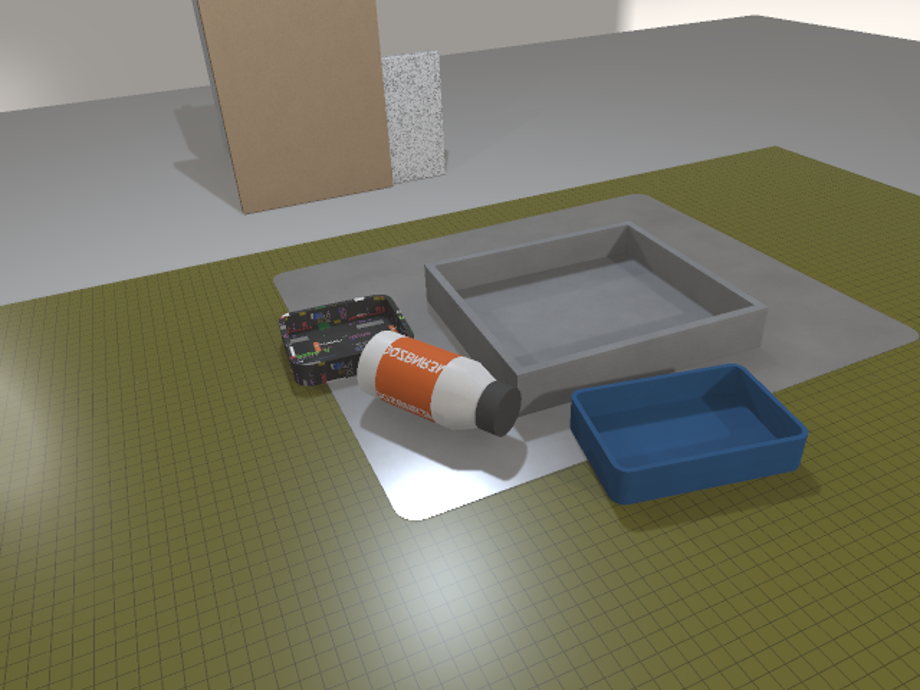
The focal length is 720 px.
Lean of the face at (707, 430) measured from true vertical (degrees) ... 90
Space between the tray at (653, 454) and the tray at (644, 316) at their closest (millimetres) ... 18
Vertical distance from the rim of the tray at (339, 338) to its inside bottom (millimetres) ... 13
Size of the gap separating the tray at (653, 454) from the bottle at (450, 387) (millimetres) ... 29
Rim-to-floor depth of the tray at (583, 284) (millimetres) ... 26
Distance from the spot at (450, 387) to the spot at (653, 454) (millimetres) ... 121
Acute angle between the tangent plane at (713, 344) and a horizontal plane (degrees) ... 90
